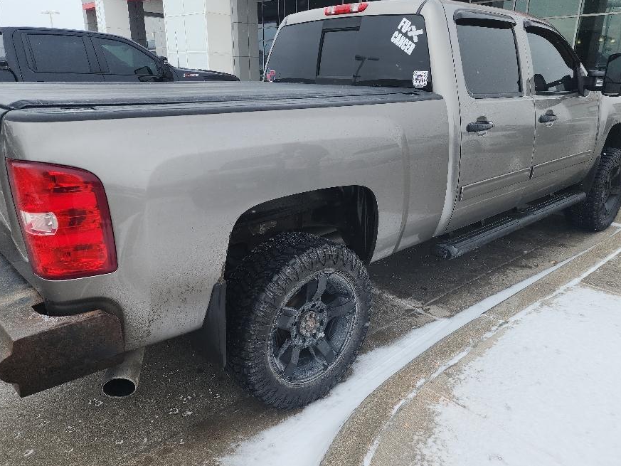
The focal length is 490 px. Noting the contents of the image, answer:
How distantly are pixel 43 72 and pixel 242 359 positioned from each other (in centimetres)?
565

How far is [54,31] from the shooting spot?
626 centimetres

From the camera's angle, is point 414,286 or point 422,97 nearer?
point 422,97

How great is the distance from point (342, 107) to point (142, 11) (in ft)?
110

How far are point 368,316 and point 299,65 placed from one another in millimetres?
2239

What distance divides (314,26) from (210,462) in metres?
3.06

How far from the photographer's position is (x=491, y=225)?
3.60 m

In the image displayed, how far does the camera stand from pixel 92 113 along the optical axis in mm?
1569

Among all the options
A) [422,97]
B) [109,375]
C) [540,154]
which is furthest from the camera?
[540,154]

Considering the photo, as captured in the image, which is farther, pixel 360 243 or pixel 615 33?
pixel 615 33

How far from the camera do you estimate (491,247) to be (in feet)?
15.0

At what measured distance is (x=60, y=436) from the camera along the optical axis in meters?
2.20

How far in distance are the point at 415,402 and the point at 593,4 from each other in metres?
18.1

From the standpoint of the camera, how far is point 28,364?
1.56 m

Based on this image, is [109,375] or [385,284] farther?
[385,284]

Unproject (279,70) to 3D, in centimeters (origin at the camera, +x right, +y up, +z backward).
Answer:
(-26, 135, -406)

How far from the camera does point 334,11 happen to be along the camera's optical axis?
3.51 metres

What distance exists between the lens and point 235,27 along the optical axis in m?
16.3

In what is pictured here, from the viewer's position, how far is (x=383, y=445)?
2.05 m

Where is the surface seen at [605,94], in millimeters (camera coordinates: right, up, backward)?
(2515, 1174, -4111)

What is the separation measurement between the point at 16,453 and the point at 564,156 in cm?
412

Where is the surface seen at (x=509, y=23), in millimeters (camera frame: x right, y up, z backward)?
(1414, 1483, -3446)

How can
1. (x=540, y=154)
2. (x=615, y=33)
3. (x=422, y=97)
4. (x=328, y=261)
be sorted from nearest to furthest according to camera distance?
(x=328, y=261) < (x=422, y=97) < (x=540, y=154) < (x=615, y=33)
